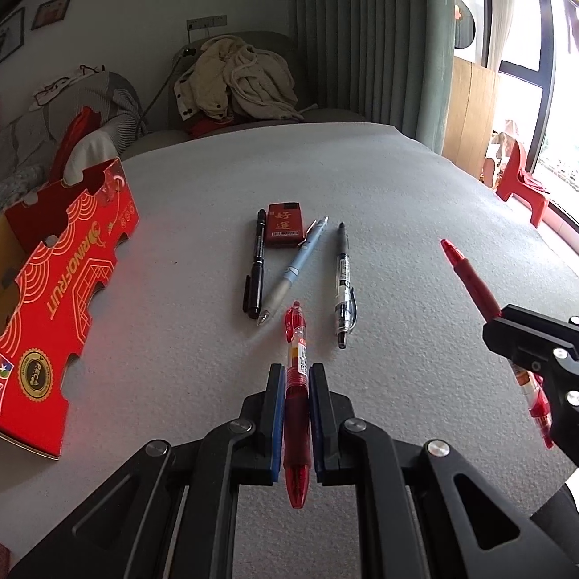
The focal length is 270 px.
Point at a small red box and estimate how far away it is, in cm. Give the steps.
Location: (284, 223)
Opposite edges: (266, 224), (303, 224)
Span in pixels = 303 - 266 = 37 px
True span ≈ 3.5 cm
Depth = focal length × true span / span in pixels = 270 × 3.5 / 37 = 25.5 cm
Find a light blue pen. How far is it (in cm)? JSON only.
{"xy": [295, 270], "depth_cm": 21.1}
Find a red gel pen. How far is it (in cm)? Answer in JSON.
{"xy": [298, 348], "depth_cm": 13.3}
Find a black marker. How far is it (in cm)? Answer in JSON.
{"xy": [256, 262], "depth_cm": 21.7}
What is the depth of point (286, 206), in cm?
27.1
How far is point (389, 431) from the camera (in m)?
0.136
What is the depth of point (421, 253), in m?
0.239
